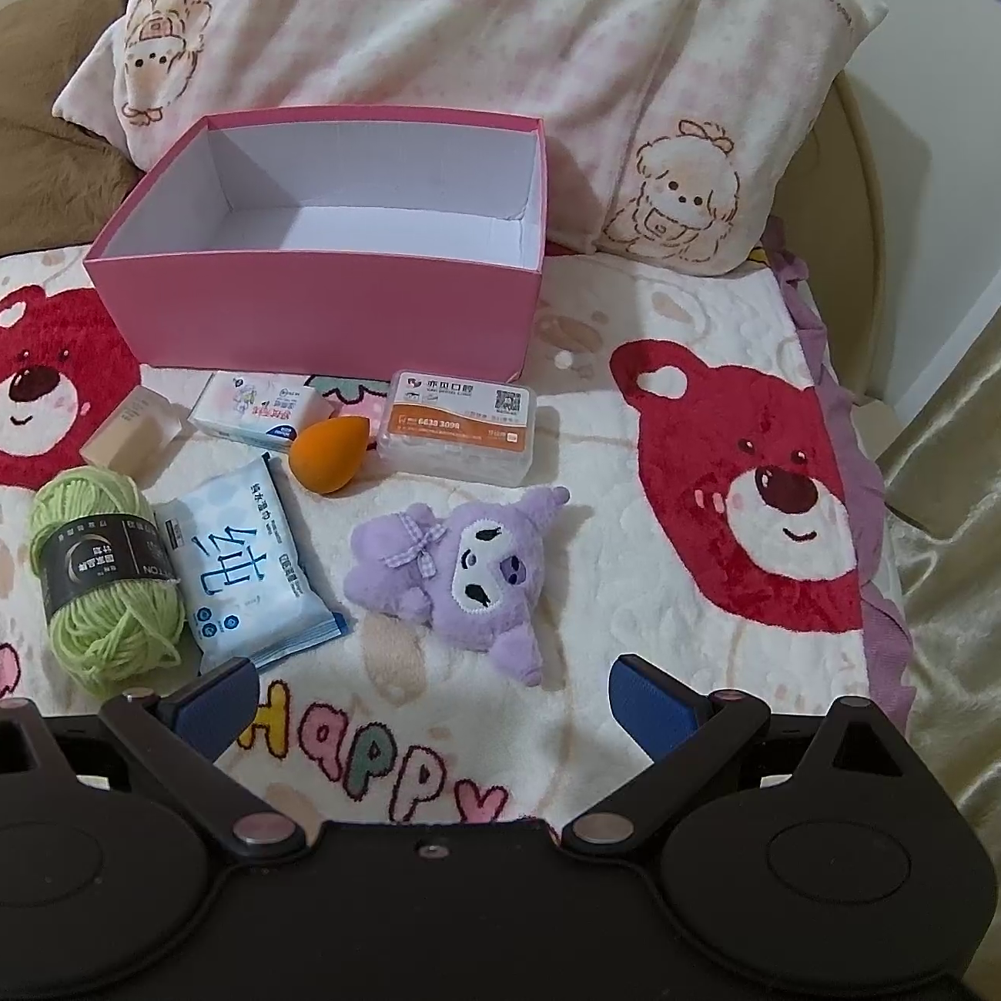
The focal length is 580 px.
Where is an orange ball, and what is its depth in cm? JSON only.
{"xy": [326, 453], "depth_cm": 32.0}
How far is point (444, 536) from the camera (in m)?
0.290
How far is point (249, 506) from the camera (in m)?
0.322
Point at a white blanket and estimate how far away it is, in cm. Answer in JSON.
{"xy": [476, 745], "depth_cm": 27.1}
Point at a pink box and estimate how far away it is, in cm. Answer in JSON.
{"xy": [411, 282], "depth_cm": 28.9}
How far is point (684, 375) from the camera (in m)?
0.380
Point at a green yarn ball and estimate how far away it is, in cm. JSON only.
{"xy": [121, 631], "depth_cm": 23.8}
